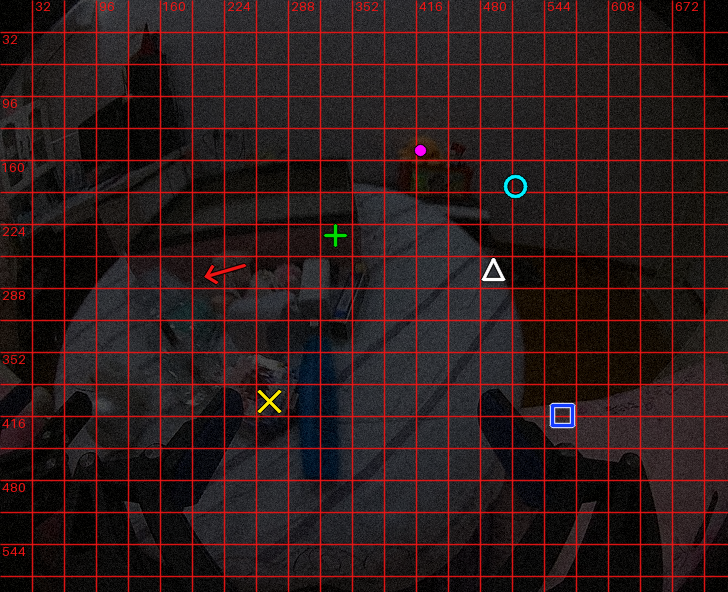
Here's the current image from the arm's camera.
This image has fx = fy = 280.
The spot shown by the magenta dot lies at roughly 1.04 metres from the camera.
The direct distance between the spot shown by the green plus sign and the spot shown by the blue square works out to 0.41 metres.
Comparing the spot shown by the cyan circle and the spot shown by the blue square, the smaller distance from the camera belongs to the spot shown by the blue square.
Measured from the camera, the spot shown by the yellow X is 0.16 metres away.
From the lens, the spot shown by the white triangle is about 0.29 metres away.
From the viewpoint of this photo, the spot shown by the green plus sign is 0.27 metres away.
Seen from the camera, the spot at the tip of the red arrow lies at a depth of 0.28 metres.
